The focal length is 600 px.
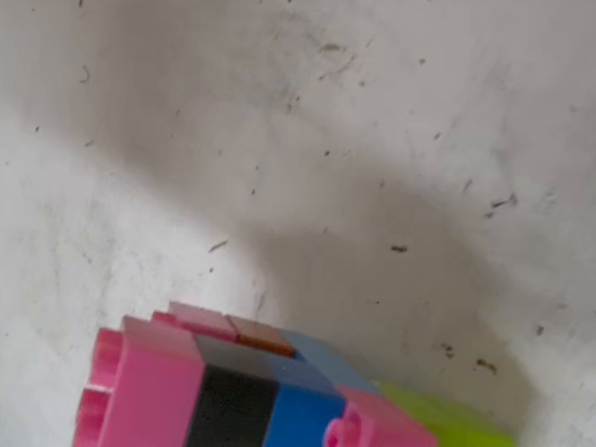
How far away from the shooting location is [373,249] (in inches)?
8.78

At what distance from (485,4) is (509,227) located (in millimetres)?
73

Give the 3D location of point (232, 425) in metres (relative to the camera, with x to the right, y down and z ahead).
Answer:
(-0.016, 0.047, 0.144)

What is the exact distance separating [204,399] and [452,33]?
5.88 inches

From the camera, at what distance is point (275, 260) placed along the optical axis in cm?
24.4

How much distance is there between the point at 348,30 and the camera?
0.245m

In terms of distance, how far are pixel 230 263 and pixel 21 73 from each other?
0.177 m

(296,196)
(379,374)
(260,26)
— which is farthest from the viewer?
(260,26)

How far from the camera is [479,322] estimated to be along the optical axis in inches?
7.80

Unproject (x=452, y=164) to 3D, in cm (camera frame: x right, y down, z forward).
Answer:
(5.4, -1.7, 21.3)

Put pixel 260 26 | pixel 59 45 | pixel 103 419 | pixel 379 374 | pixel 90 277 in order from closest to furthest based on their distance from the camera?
pixel 103 419 < pixel 379 374 < pixel 260 26 < pixel 90 277 < pixel 59 45

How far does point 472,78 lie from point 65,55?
0.709 feet

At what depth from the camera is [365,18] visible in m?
0.242

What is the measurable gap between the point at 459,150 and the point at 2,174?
0.256 meters

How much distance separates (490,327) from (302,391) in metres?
0.079

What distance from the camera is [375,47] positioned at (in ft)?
0.778

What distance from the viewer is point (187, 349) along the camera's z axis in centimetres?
15.0

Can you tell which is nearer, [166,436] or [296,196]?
[166,436]

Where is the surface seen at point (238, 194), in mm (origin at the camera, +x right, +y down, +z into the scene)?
(-24, -9, 259)

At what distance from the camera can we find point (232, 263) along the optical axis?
25.4 centimetres

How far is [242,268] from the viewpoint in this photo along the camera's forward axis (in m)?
0.252

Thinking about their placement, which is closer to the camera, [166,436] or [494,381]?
[166,436]

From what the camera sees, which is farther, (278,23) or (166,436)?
(278,23)
